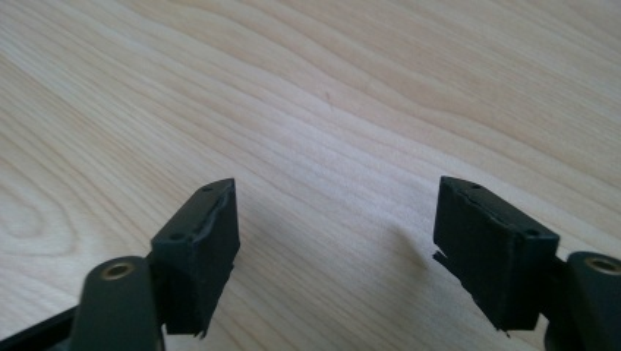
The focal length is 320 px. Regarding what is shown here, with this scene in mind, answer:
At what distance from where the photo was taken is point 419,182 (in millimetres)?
124

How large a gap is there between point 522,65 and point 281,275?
151 millimetres

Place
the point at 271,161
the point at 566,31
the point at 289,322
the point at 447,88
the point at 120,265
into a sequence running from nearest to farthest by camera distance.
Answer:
the point at 120,265 → the point at 289,322 → the point at 271,161 → the point at 447,88 → the point at 566,31

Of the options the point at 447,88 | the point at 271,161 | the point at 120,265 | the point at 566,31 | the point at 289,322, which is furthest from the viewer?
the point at 566,31

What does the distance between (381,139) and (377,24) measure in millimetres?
68

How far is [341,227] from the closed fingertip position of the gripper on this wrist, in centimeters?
1.3

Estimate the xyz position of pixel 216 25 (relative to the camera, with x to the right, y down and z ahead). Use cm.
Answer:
(-4.5, -7.2, 15.3)

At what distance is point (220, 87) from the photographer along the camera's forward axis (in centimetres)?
13.7

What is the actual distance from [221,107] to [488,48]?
0.436ft

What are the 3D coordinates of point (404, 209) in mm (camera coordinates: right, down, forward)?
(35, 13, 119)

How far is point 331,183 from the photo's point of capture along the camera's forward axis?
12.1 centimetres

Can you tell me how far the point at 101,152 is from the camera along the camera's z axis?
0.396 ft

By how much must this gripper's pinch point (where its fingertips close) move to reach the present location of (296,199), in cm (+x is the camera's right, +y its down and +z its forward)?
(-1.4, 0.2, 0.5)

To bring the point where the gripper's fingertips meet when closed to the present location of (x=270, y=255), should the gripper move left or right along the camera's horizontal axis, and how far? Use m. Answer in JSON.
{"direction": "left", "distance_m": 0.022}

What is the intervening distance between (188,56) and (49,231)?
0.088 meters

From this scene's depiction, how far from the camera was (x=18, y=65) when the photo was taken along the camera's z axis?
0.440ft

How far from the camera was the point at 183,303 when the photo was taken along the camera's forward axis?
0.063 metres

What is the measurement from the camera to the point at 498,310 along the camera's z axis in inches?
2.68

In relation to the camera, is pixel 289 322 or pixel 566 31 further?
pixel 566 31

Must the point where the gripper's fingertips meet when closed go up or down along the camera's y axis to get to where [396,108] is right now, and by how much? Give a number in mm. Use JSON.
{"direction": "up", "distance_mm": 35}

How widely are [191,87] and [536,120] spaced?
15.3cm

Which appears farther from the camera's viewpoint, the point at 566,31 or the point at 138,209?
the point at 566,31

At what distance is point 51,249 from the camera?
0.343ft

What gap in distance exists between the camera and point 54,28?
145mm

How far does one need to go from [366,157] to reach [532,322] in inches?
2.97

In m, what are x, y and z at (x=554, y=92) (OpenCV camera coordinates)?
(0.115, -0.039, 0.148)
